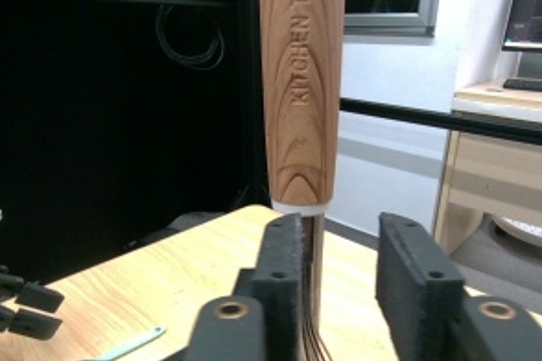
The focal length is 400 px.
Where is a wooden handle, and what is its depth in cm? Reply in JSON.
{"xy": [301, 23], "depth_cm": 11.3}
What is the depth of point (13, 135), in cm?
122.6
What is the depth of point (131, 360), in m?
0.435
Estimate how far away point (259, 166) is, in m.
1.687
